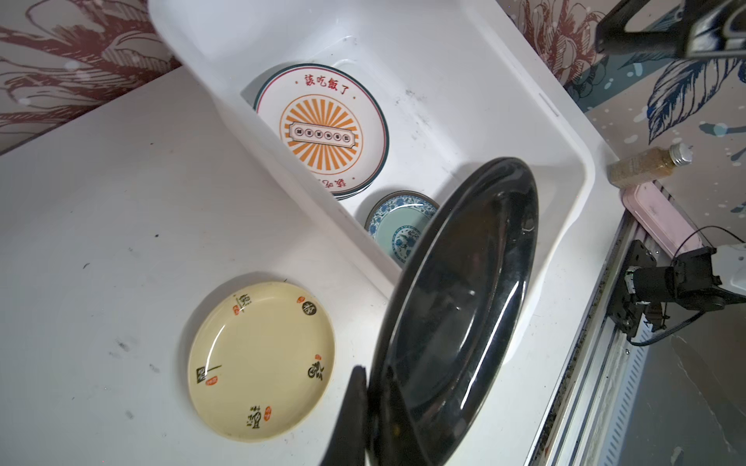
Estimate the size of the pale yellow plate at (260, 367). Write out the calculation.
True span ~ 15.2 cm
Opposite edges: (209, 313), (312, 409)
Span in pixels = sqrt((312 - 209)**2 + (409 - 313)**2) = 141 px
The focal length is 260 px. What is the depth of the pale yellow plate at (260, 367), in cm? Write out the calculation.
Distance = focal length * true span / span in pixels = 260 * 15.2 / 141 = 28.0 cm
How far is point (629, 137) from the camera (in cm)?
65.1
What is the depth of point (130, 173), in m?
0.30
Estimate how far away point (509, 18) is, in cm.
60.3
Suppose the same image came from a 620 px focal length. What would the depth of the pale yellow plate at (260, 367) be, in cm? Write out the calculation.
Distance = focal length * true span / span in pixels = 620 * 15.2 / 141 = 66.8 cm
